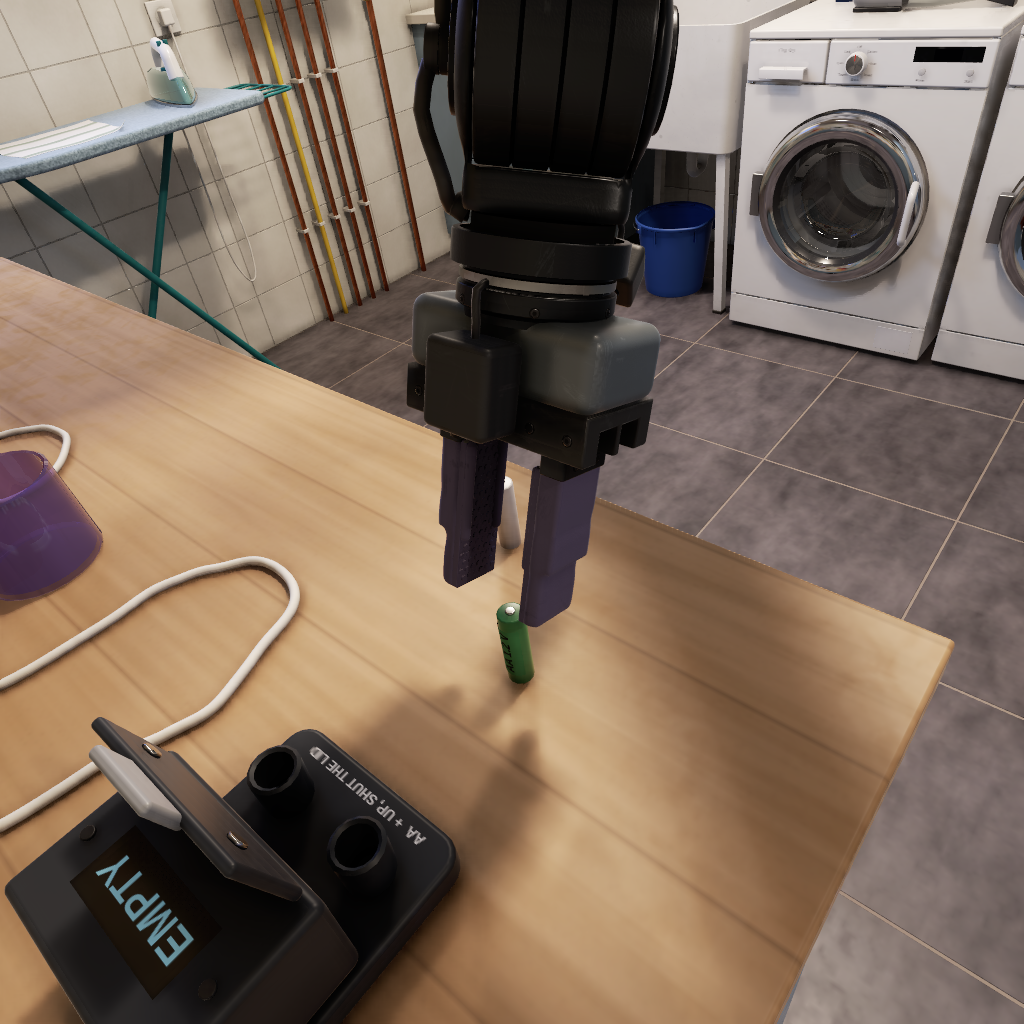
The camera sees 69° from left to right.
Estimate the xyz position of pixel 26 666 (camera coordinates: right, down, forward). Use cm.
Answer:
(-28.6, 9.1, 43.4)

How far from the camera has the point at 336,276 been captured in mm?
2851

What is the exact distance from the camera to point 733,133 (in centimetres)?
219.8

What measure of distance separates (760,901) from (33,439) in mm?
669

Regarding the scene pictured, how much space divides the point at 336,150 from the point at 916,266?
77.30 inches

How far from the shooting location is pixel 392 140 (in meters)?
2.889

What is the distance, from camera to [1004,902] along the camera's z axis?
3.556 feet

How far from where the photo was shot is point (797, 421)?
2.041 metres

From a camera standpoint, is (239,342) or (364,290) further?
(364,290)

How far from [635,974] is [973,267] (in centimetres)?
220.2

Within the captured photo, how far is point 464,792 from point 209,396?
1.560ft

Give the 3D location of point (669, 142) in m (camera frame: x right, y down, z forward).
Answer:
(0.495, -1.160, 2.314)

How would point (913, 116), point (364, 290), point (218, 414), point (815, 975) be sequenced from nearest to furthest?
1. point (218, 414)
2. point (815, 975)
3. point (913, 116)
4. point (364, 290)

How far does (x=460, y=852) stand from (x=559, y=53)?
1.017ft

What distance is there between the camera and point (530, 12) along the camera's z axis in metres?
0.226

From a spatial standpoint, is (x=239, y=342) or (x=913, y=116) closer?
(x=913, y=116)

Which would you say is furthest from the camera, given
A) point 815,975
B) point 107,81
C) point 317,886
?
point 107,81

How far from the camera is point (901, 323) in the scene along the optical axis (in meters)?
2.132

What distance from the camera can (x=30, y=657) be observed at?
447 mm

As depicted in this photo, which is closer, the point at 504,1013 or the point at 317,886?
the point at 504,1013

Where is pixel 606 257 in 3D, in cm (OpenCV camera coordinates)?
(3.4, -9.1, 26.3)

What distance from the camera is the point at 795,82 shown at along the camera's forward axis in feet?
6.413

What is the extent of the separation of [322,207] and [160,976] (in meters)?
2.890
